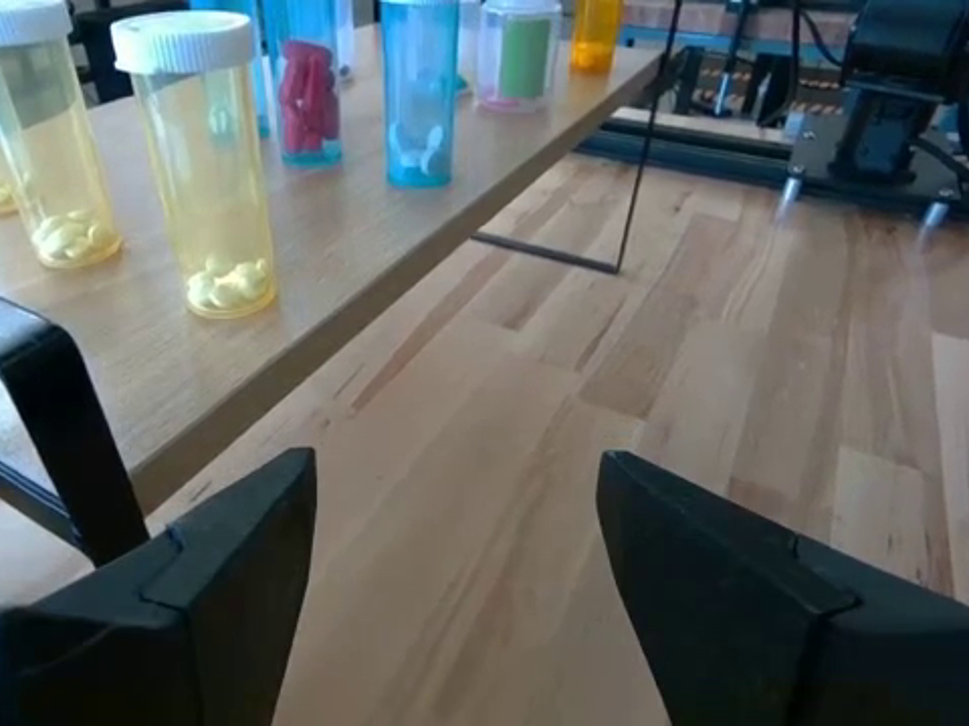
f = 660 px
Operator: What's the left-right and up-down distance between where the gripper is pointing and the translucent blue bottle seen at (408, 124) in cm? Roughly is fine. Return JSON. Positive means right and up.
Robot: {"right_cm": -1, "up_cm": 6}
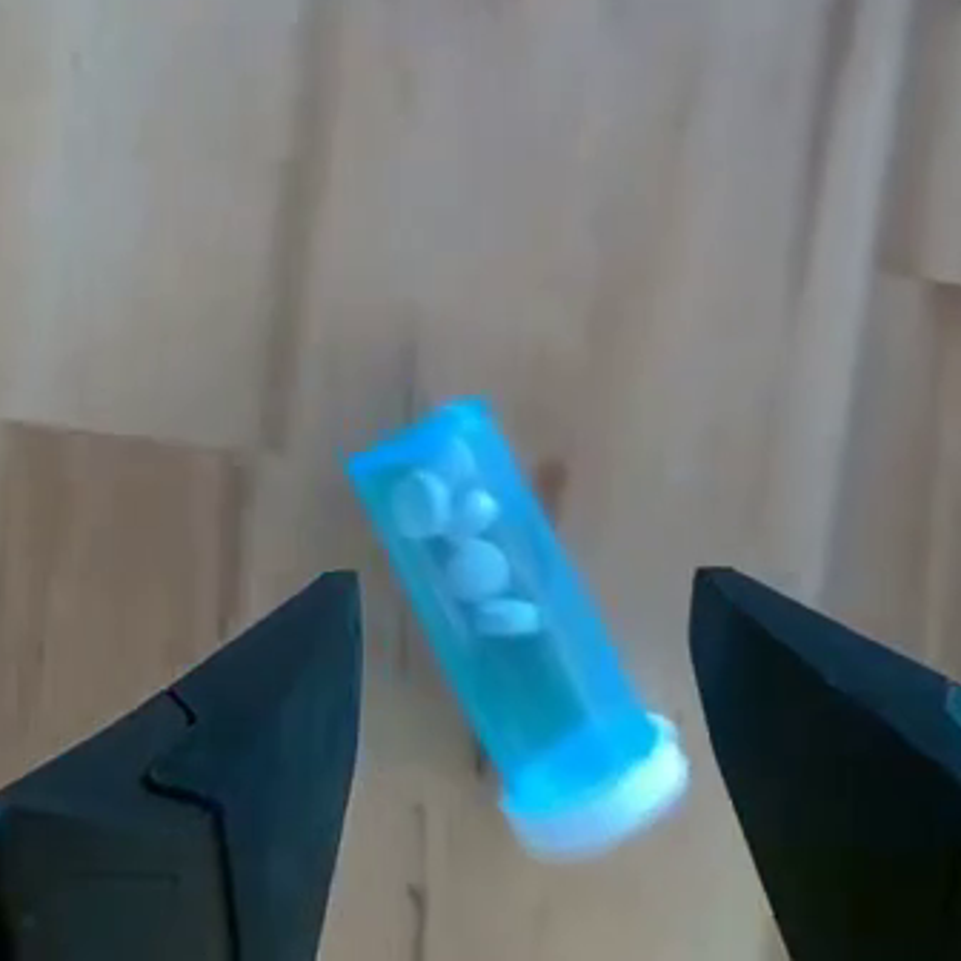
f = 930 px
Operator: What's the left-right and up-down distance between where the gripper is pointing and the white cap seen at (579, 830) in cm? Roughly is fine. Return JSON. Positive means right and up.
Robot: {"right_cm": 1, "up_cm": -4}
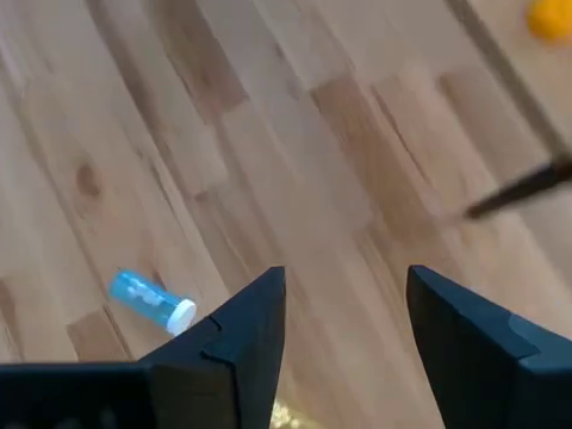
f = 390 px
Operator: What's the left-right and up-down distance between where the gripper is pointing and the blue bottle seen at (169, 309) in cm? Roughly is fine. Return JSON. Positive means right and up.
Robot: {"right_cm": -12, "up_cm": -11}
